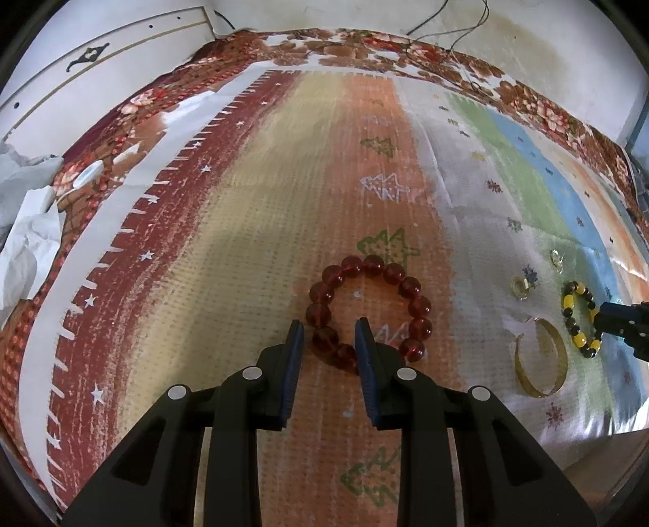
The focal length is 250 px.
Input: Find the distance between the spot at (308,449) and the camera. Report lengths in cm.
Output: 9.2 centimeters
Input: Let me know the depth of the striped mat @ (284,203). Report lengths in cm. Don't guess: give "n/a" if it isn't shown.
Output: 18.0 centimeters
